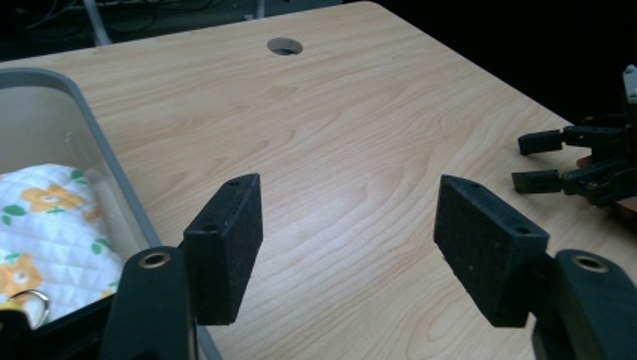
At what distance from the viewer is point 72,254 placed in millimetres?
189

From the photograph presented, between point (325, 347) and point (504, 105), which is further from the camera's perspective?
point (504, 105)

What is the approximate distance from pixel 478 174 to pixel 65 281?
14.07 inches

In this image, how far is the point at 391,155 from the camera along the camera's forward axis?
0.343 m

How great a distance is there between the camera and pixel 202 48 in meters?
0.417

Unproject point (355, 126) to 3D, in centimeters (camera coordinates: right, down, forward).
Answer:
(4.1, -6.0, 36.3)

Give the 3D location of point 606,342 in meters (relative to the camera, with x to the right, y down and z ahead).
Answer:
(0.041, 0.023, 0.046)

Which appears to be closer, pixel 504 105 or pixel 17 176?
pixel 17 176

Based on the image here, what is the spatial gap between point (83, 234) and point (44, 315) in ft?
0.153

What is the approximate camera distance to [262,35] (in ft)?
1.518

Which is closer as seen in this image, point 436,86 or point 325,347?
point 325,347

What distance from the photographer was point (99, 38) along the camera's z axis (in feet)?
4.361

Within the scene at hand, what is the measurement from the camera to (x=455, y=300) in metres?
0.249

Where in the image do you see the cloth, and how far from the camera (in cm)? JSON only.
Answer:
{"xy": [53, 225], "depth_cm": 19.3}

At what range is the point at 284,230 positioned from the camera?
0.267 meters

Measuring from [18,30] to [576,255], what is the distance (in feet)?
6.342

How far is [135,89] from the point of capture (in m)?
0.349

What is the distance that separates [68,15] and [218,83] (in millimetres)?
1707
